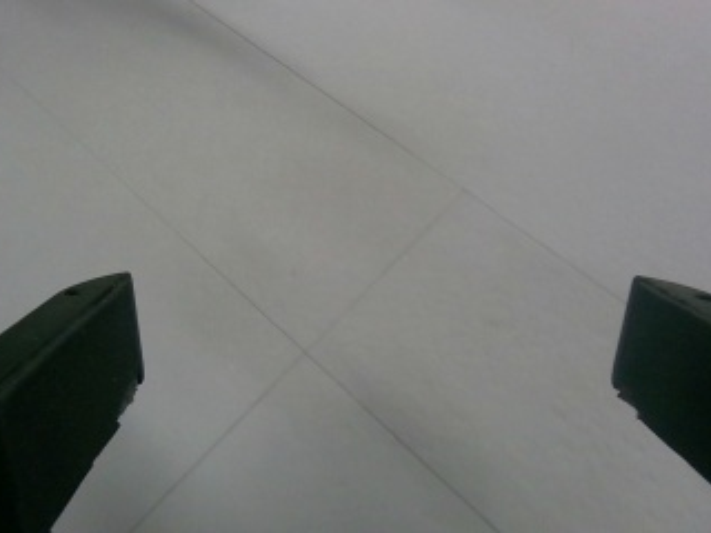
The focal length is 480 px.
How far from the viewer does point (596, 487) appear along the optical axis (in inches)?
6.13

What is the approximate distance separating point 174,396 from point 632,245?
0.180 meters

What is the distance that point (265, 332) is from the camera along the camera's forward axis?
0.172 meters

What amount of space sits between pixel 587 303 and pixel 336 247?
9.5 cm

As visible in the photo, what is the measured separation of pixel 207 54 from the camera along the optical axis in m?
0.228

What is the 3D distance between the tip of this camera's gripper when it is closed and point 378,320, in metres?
0.064

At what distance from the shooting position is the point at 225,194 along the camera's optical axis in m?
0.195

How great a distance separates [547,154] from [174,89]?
0.555 feet

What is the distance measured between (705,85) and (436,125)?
13.0 cm

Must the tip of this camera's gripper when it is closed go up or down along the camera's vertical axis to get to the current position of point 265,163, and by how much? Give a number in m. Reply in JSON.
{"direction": "up", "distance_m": 0.052}

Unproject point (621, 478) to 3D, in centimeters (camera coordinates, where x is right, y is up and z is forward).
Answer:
(8.4, -6.8, 15.7)

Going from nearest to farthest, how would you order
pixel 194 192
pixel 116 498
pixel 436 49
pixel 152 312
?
pixel 116 498 < pixel 152 312 < pixel 194 192 < pixel 436 49

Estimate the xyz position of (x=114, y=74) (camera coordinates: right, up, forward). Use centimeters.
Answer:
(-11.4, 9.1, 22.0)

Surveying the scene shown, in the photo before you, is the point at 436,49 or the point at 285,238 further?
the point at 436,49

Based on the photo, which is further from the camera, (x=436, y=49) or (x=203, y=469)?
(x=436, y=49)

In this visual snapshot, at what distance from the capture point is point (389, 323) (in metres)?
0.175

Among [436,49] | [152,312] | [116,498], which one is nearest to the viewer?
[116,498]

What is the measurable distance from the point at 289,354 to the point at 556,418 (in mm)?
92

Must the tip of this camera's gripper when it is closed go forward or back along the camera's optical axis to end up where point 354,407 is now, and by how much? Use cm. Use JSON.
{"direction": "forward", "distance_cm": 4.9}

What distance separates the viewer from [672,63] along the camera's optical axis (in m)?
0.238

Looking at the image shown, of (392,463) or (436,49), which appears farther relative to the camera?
(436,49)

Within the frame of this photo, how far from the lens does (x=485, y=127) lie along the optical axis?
0.706 feet

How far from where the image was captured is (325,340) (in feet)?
0.561

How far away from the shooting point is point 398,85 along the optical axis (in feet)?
0.734

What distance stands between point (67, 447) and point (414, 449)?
0.114 meters

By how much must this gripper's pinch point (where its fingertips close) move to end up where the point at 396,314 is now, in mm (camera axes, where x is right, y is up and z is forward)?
(12, -9, 64)

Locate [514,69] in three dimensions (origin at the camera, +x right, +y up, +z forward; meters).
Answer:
(0.075, 0.093, 0.231)
